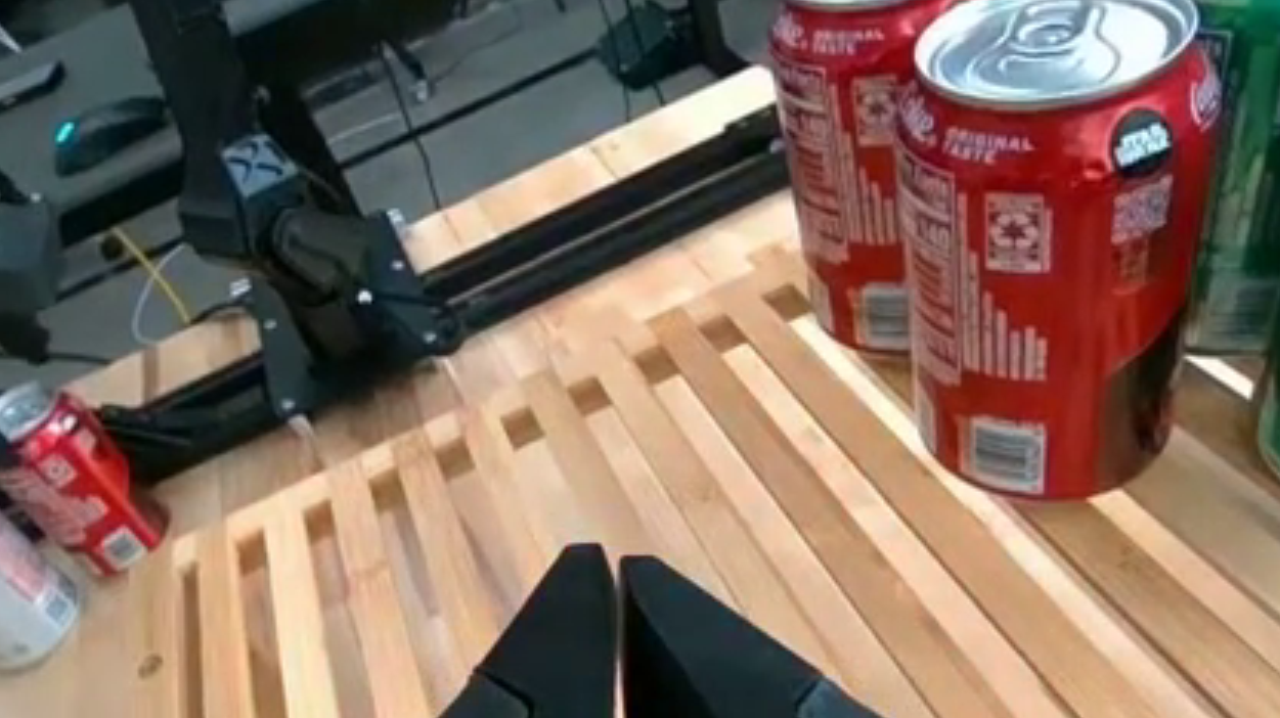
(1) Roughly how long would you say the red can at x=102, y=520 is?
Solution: 131 millimetres
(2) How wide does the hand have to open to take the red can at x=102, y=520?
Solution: 61 millimetres
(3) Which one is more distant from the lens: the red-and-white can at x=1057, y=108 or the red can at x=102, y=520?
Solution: the red can
